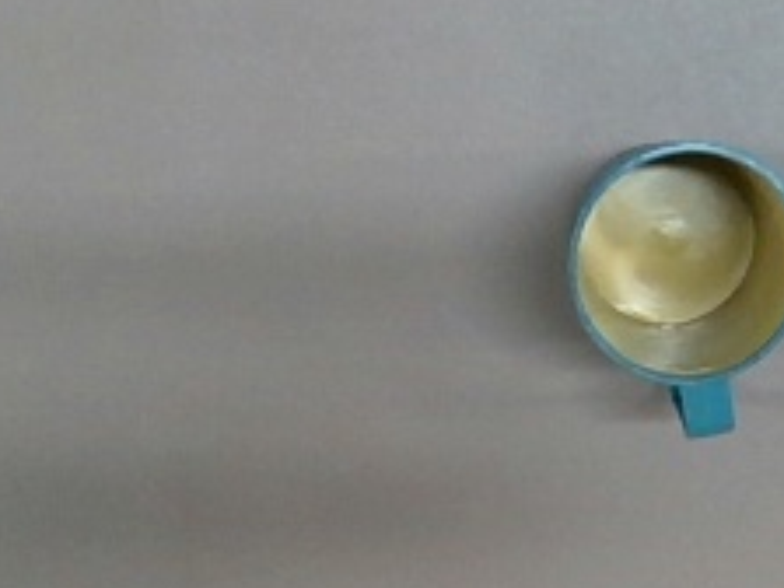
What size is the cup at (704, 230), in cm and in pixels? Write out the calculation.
True size ≈ 9.2 cm
Edges: (628, 365), (747, 155)
Size in pixels = √((747 - 628)² + (365 - 155)²) = 241 px
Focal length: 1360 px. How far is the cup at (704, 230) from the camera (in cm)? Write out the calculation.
Depth = focal length × true size / size in pixels = 1360 × 9.2 / 241 = 51.9 cm
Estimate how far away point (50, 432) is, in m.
0.565
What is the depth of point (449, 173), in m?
0.545
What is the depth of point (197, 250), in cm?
55.0
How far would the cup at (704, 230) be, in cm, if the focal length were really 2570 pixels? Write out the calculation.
Depth = focal length × true size / size in pixels = 2570 × 9.2 / 241 = 98.1 cm
